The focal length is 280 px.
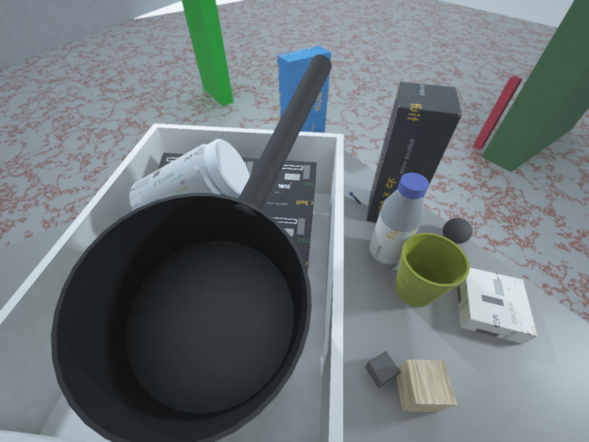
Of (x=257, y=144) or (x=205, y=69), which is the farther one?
(x=205, y=69)

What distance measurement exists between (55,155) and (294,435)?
215.2 centimetres

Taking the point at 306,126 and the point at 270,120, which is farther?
the point at 270,120

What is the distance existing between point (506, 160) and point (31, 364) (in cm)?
200.7

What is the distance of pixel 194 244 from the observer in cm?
30.7

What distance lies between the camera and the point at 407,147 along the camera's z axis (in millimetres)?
355

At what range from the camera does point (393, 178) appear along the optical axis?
1.296 feet

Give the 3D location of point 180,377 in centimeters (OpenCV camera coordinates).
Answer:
(-10.1, 13.9, 25.2)

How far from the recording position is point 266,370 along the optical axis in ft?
0.852

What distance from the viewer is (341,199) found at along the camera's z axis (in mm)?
337

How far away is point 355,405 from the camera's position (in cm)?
30.3

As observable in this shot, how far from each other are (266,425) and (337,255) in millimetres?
188

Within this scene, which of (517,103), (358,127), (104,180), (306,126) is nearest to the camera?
(306,126)

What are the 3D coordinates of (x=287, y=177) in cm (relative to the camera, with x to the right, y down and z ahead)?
(-1.0, -6.2, 39.7)

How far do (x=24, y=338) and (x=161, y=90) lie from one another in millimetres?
2487

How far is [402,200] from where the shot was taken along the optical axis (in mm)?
325

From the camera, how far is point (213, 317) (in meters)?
0.276
